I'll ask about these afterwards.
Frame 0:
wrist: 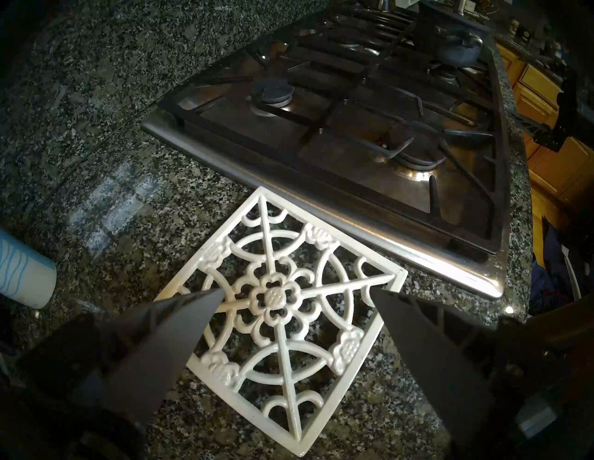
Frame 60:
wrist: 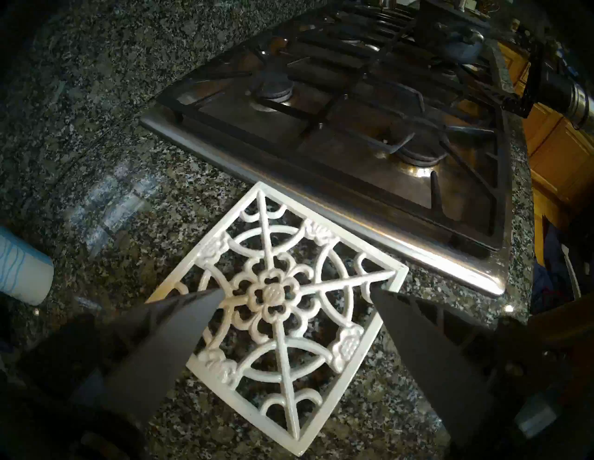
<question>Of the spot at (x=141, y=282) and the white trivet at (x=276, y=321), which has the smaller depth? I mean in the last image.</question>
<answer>white trivet at (x=276, y=321)</answer>
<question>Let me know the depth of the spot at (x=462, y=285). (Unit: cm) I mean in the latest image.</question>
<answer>20.5</answer>
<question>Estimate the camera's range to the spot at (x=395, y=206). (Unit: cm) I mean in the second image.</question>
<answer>21.0</answer>
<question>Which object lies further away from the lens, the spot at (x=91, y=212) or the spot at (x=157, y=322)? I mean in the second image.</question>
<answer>spot at (x=91, y=212)</answer>
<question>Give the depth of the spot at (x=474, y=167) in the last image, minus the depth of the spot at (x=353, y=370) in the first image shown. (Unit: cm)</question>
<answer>9.7</answer>
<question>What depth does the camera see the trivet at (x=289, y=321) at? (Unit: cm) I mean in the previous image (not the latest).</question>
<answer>18.2</answer>
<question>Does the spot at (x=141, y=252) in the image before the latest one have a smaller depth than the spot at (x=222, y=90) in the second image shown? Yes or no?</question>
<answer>yes</answer>
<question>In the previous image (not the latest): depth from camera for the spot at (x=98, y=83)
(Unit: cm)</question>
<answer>25.1</answer>
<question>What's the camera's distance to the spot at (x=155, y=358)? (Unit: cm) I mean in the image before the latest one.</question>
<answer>6.6</answer>
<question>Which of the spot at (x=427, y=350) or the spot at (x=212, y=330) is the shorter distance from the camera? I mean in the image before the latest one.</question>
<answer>spot at (x=427, y=350)</answer>
